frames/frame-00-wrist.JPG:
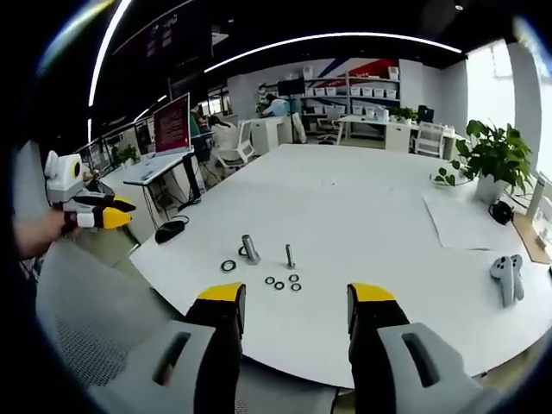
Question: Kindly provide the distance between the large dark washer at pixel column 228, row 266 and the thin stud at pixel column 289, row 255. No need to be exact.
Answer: That's roughly 14 cm.

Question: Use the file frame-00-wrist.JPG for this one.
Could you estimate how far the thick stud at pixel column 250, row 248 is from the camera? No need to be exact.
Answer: Roughly 36 cm.

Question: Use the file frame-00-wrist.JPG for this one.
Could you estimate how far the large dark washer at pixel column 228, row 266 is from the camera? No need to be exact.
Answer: The camera is 37 cm from the large dark washer at pixel column 228, row 266.

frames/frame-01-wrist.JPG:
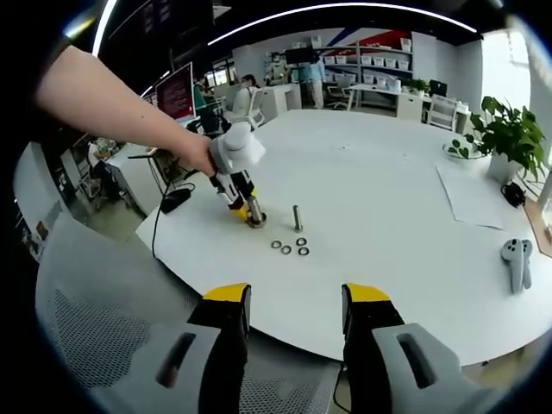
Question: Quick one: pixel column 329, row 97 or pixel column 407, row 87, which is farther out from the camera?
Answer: Pixel column 329, row 97 is deeper.

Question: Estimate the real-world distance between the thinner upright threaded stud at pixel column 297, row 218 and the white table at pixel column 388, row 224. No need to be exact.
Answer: About 19 cm apart.

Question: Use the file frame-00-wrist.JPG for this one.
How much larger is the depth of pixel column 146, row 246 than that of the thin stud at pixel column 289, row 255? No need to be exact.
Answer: by 9 cm

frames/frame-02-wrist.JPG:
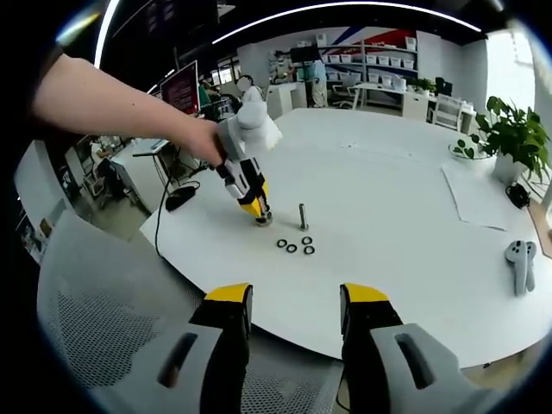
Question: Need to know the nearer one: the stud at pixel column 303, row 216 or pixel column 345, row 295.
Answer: Pixel column 345, row 295, by the look of it.

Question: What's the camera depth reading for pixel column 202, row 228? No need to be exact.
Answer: 40 cm or so.

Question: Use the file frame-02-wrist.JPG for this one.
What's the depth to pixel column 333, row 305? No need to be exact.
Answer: It's roughly 23 cm from the lens.

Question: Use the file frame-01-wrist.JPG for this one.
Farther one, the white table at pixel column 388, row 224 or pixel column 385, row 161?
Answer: Farther: pixel column 385, row 161

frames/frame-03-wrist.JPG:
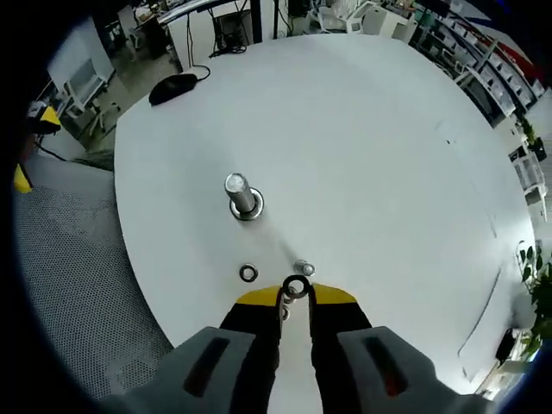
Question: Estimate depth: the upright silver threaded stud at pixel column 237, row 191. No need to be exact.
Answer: Roughly 14 cm from the viewpoint.

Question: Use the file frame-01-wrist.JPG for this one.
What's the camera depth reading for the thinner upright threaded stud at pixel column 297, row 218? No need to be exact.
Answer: Estimated at 34 cm.

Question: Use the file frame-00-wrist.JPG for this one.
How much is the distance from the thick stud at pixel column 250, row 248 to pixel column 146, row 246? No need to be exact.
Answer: That's roughly 39 cm.

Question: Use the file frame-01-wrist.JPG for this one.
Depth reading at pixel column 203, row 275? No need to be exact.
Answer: 30 cm or so.

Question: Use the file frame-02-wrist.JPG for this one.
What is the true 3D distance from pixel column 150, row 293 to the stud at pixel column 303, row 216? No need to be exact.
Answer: That's roughly 38 cm.

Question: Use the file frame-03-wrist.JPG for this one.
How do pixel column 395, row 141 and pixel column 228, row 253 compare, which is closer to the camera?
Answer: The closer one is pixel column 228, row 253.

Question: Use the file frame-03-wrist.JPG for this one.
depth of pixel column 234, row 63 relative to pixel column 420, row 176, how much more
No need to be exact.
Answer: My estimate is 6 cm.

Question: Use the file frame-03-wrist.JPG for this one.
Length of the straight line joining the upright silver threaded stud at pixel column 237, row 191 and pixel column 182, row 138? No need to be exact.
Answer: About 18 cm.

